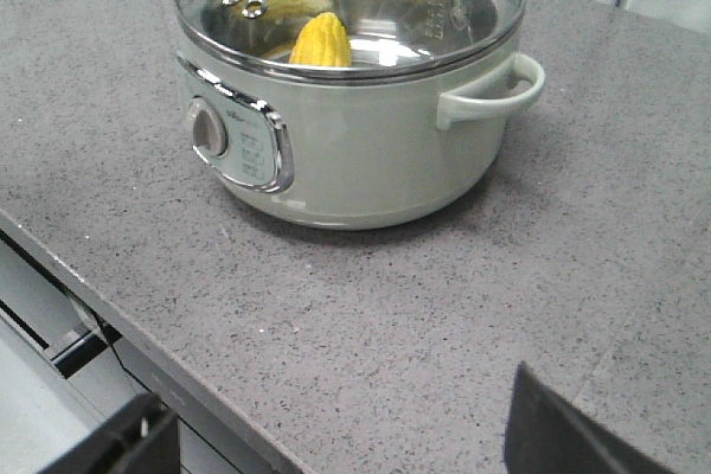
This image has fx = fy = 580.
**how much further does the gripper need to advance to be level with the pot seen at (372, 142)
Give it in inches.**
10.3 inches

**Please give the horizontal and the vertical move that line up the jaws with the corn seen at (322, 44). Give it in inches.**
left 0.4 inches and up 3.0 inches

**Operator question: how far should I jog the arm left/right and up/down to center on the pot seen at (372, 142) (inches)?**
right 0.9 inches and up 0.8 inches

